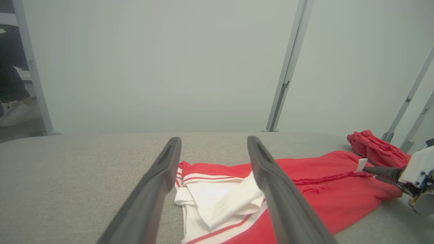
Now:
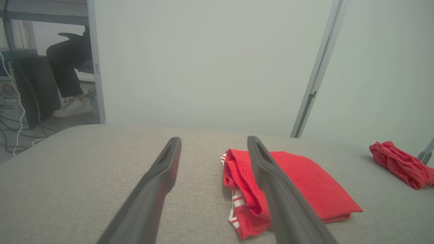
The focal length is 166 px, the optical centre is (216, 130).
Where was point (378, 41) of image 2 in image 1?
[346, 26]
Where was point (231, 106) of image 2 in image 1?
[203, 101]
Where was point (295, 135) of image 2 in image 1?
[271, 127]
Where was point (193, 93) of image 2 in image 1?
[158, 88]
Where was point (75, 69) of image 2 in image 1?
[16, 68]
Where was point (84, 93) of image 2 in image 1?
[31, 95]
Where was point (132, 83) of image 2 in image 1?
[79, 81]
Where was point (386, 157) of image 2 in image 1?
[365, 147]
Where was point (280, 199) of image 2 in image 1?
on the gripper
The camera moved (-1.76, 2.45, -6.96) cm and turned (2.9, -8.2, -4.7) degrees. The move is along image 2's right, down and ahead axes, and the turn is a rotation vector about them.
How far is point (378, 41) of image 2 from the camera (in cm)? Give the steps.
In image 1: (346, 26)
Lens distortion: too large to triangulate
Depth by eye ≈ 73.7 cm
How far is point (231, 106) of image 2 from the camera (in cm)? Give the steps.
In image 1: (203, 101)
Lens distortion: small
Corrected for the turn = (203, 101) rotated by (-2.9, 8.2, 4.7) degrees = (229, 110)
Shift in y = 110 - 106 = 4 px, too small to triangulate
Depth by eye ≈ 78.6 cm
